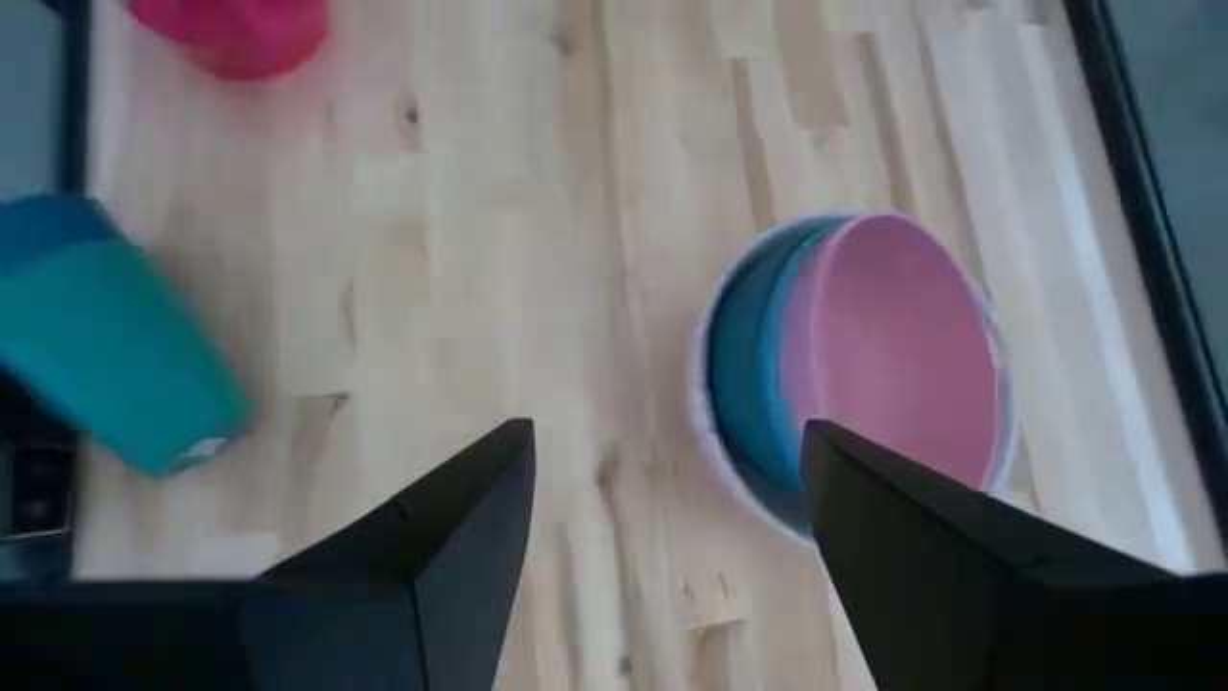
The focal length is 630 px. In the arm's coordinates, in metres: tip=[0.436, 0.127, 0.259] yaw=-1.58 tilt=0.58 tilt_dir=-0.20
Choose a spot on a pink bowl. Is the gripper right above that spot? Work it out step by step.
Pink bowl: pixel (889, 371)
Where the gripper would land: (577, 473)
Gap right in the picture ≈ 0.170 m
Gap up in the picture ≈ 0.055 m
Picture right, in the arm's axes = (cos(yaw), sin(yaw)) = (cos(-1.58), sin(-1.58)) = (-0.009, -1.000)
Picture up, in the arm's axes = (-sin(yaw), cos(yaw)) = (1.000, -0.009)
Move = gap right × picture right + gap up × picture up = 0.170 × (-0.009, -1.000) + 0.055 × (1.000, -0.009) = (0.053, -0.170) m
Goal = tip + move = (0.436, 0.127) + (0.053, -0.170) = (0.489, -0.043) m
Length of the move = √(0.053² + (-0.170)²) = 0.178 m
Lined up (within 0.02 m)? 0.178 ≥ 0.02, so no
